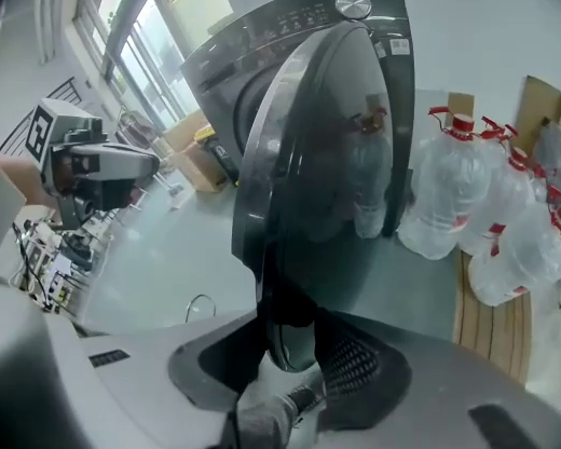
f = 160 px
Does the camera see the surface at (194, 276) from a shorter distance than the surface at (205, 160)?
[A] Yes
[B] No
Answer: A
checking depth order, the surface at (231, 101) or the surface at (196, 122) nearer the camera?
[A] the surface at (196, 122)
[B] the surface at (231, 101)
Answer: B
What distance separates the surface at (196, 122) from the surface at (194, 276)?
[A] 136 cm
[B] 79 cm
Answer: A
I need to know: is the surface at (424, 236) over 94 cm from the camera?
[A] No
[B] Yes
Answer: A
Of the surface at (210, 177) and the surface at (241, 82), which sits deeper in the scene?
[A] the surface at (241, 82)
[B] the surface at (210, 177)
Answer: B
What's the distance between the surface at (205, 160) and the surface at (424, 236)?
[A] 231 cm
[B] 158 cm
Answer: B
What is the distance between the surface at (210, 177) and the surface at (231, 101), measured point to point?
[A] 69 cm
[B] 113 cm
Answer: B
